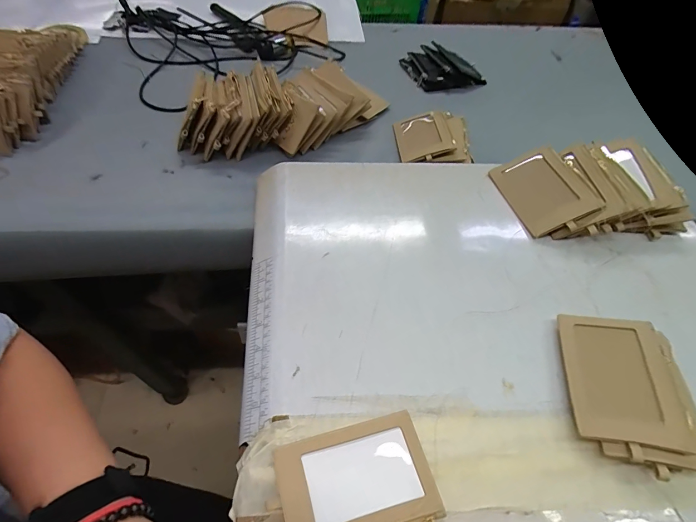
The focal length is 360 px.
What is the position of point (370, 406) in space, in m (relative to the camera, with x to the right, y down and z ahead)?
(0.018, 0.121, 0.289)

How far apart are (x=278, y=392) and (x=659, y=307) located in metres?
0.38

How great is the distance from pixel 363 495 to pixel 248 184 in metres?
0.38

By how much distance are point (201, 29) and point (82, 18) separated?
480 mm

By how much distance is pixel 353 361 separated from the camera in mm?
312

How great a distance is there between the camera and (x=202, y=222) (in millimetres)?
432

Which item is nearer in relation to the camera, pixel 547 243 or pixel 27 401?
pixel 27 401

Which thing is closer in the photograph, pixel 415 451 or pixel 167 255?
pixel 415 451

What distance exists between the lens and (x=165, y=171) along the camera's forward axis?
1.567 ft

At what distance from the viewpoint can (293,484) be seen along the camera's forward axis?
246 mm

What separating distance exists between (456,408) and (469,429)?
0.059 ft

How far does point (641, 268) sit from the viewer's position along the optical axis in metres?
0.41

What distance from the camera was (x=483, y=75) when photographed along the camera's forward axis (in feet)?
2.33

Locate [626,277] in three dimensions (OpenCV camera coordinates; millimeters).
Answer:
(292, 19, 398)

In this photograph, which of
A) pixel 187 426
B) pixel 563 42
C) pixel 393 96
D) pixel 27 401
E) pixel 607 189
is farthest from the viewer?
pixel 187 426

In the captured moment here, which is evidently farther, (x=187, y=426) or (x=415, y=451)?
(x=187, y=426)

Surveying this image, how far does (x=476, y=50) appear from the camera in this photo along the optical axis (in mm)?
763

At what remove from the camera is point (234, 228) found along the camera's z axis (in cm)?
43.8

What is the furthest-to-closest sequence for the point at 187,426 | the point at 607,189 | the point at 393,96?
the point at 187,426 → the point at 393,96 → the point at 607,189

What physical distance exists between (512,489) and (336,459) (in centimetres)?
13.3

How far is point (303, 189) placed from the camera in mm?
440

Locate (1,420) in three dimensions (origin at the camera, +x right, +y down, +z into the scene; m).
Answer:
(-0.252, 0.116, 0.237)

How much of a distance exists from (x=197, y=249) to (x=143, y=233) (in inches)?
2.49
